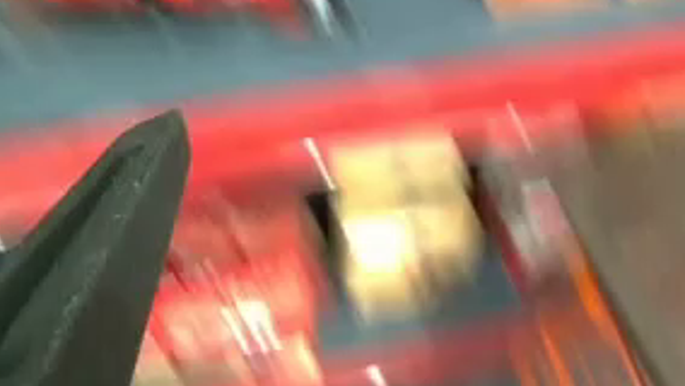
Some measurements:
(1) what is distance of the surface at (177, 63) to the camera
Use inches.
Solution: 15.7 inches
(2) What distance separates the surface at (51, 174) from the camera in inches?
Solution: 16.3 inches
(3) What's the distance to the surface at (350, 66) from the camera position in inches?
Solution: 16.2 inches
